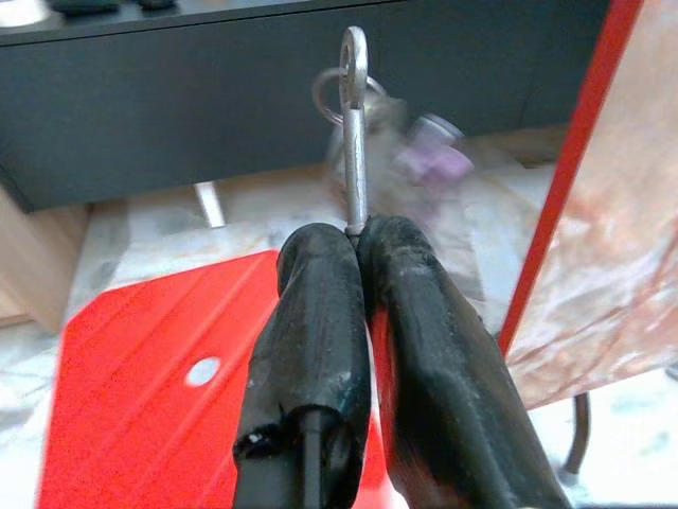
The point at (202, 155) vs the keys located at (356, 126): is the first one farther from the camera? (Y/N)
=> Y
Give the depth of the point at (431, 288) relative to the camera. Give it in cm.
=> 6.5 centimetres
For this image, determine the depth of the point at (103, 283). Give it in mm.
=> 1078 millimetres
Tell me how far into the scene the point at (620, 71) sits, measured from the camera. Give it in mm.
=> 231 millimetres
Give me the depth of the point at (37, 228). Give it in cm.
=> 96.7 centimetres
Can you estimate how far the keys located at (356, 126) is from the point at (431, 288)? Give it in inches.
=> 1.8 inches
